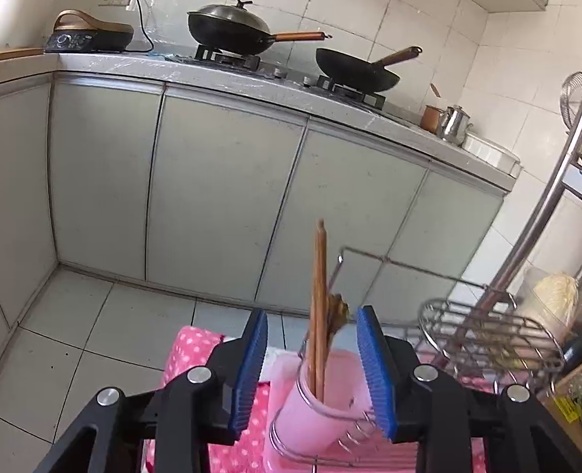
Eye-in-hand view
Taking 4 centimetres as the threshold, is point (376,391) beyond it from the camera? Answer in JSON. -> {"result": true}
